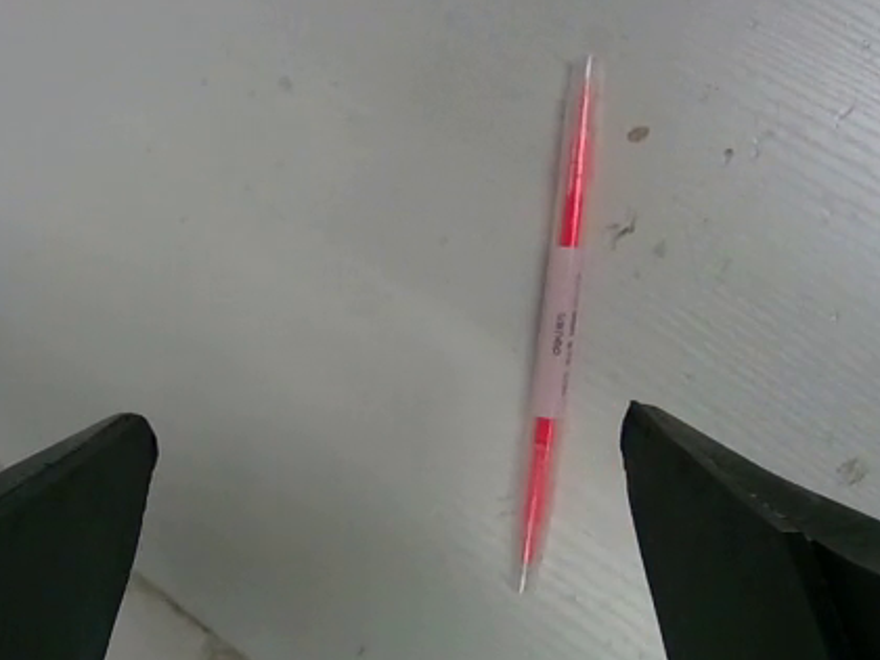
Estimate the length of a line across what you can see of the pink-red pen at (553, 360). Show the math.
True span ≈ 15.5 cm
Edge pixels: (525, 590), (590, 58)
Span in pixels = sqrt((590 - 525)^2 + (590 - 58)^2) = 536 px
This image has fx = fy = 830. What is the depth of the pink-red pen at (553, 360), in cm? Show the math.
Depth = focal length * true span / span in pixels = 830 * 15.5 / 536 = 24.0 cm
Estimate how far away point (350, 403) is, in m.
0.26
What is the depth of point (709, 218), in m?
0.23
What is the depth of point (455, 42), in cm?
24.0
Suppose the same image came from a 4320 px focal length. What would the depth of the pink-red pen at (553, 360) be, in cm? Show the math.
Depth = focal length * true span / span in pixels = 4320 * 15.5 / 536 = 124.9 cm
